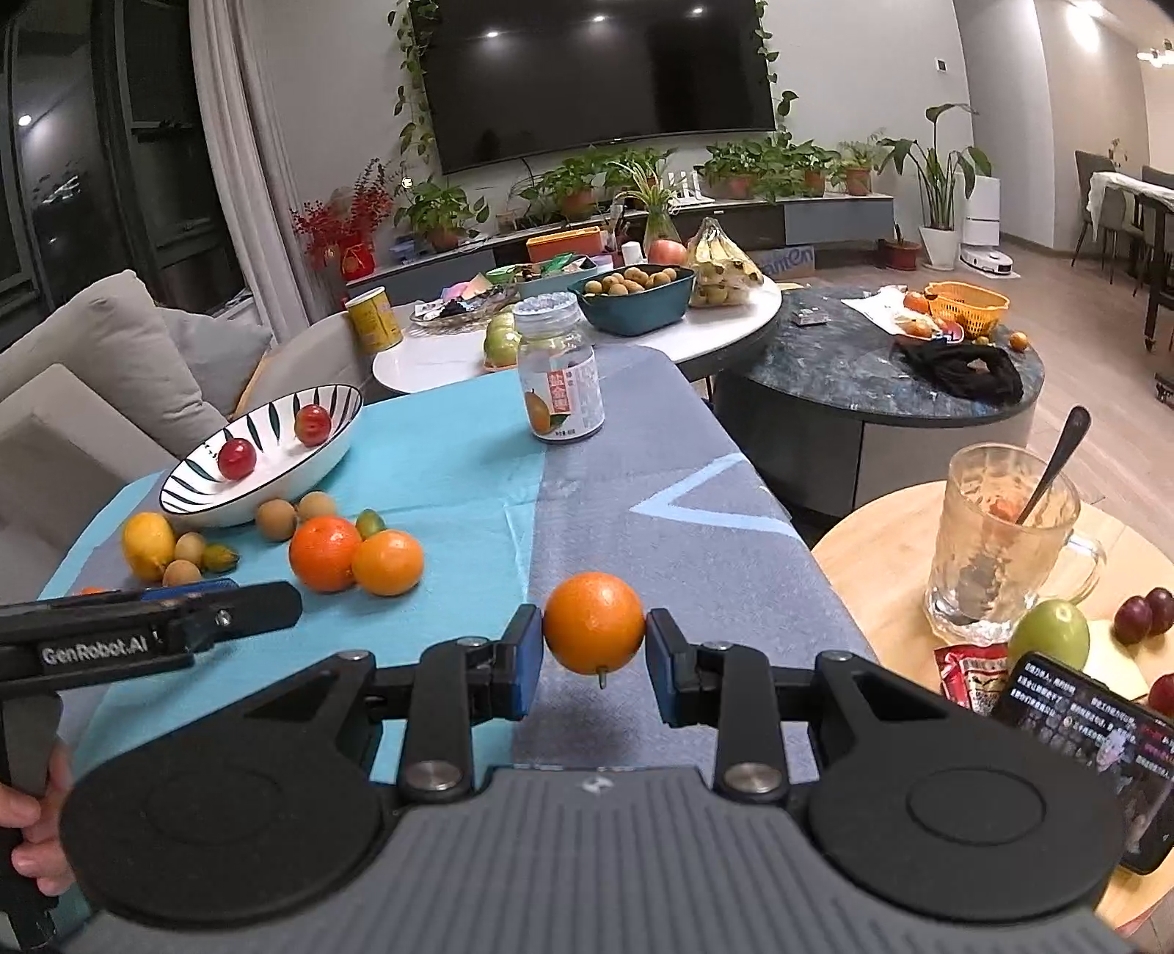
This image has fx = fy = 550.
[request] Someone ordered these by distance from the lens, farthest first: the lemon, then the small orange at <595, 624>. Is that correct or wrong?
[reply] Correct
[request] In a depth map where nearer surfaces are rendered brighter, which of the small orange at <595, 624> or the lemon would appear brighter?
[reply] The small orange
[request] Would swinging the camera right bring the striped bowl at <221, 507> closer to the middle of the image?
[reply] No
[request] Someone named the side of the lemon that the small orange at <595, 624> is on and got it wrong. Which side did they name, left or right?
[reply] Left
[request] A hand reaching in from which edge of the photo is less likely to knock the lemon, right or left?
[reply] Right
